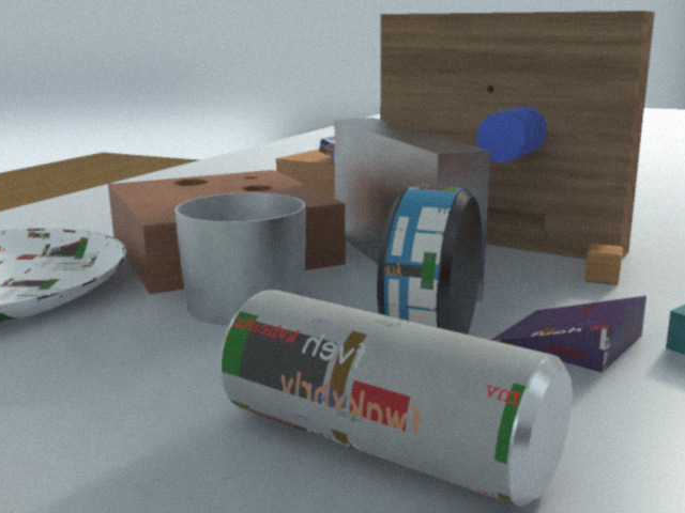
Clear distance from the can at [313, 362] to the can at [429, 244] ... 1.1in
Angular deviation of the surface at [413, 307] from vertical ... 7°
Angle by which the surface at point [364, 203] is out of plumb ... 0°
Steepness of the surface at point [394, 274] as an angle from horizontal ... 76°
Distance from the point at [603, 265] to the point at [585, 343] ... 5.3in
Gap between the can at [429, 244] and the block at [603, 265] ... 4.3in
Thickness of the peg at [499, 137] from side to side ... 1.3in
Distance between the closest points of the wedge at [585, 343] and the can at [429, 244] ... 0.5in
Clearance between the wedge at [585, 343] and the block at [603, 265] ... 2.6in
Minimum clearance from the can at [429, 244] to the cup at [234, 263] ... 2.7in
